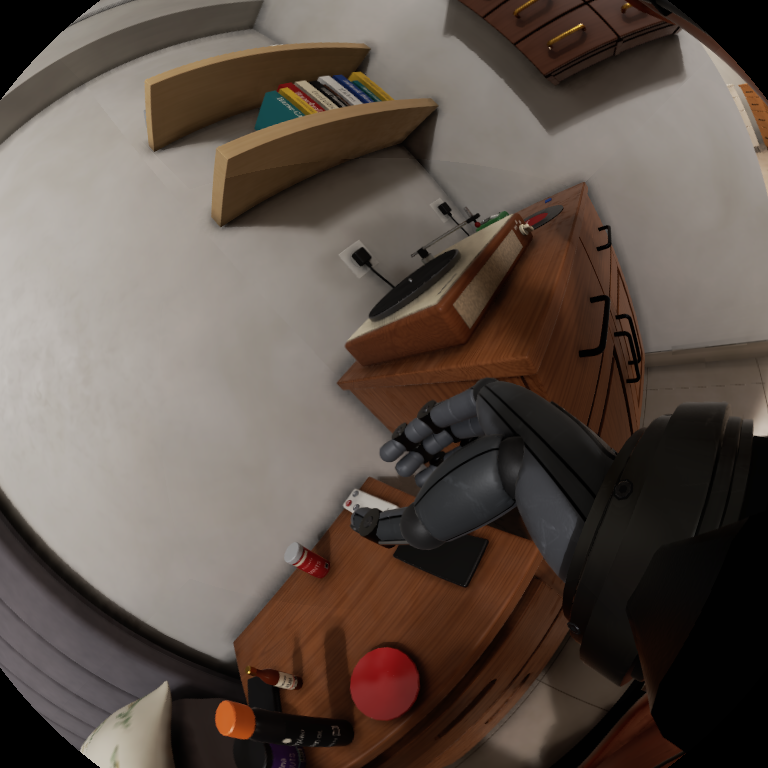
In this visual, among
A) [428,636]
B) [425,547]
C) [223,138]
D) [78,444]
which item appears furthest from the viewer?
[223,138]

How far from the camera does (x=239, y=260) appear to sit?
1.719 feet

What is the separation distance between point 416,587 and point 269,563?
1.207 feet

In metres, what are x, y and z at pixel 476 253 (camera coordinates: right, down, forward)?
(0.133, -0.188, 0.371)

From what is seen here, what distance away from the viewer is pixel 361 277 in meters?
0.676

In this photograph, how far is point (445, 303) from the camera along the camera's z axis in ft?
1.017

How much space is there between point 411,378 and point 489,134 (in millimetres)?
828

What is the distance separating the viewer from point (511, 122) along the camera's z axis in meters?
0.528

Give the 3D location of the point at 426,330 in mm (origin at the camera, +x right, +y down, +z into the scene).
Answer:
(52, -66, 348)

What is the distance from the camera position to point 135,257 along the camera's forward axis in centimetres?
39.9

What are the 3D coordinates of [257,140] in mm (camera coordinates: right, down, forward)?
(-216, -415, 332)

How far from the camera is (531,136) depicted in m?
0.531

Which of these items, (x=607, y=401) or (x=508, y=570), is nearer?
(x=508, y=570)

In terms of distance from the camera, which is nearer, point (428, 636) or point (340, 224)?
point (428, 636)

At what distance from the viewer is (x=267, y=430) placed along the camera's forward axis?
21.52 inches

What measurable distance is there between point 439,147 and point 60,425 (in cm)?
128.1

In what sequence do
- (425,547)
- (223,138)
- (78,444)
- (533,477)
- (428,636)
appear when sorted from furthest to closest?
1. (223,138)
2. (78,444)
3. (428,636)
4. (425,547)
5. (533,477)

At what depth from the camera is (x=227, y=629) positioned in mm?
435

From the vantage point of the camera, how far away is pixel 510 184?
702 millimetres

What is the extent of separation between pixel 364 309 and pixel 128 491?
2.199 ft

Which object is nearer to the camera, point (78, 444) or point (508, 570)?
point (508, 570)

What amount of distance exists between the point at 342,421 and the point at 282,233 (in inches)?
18.02

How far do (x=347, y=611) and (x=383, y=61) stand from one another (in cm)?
144.4
